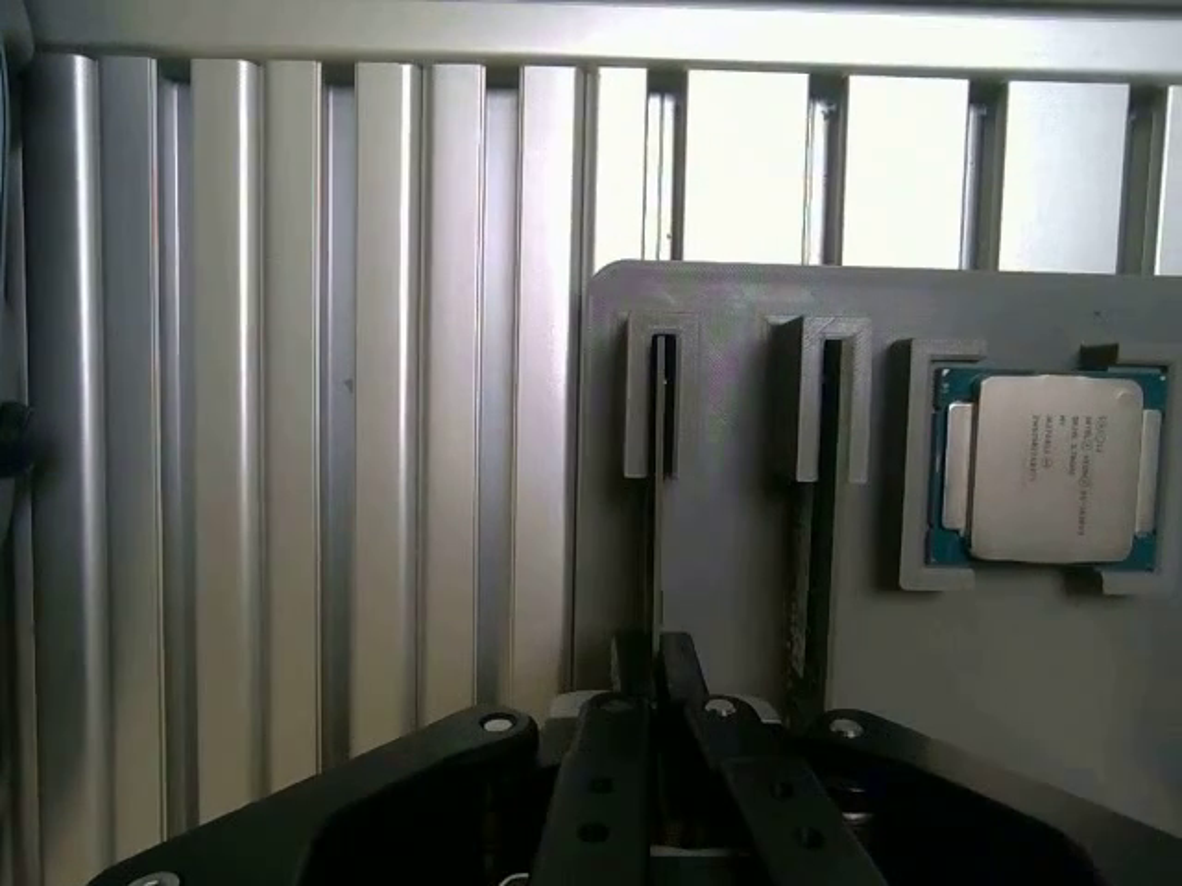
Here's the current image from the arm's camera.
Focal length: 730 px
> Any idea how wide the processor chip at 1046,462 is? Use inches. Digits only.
2.0
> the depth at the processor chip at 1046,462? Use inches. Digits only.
6.3
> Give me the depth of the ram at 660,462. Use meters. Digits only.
0.154
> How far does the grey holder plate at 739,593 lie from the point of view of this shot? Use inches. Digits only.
7.0
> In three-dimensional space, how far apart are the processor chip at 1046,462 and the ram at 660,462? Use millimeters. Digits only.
87
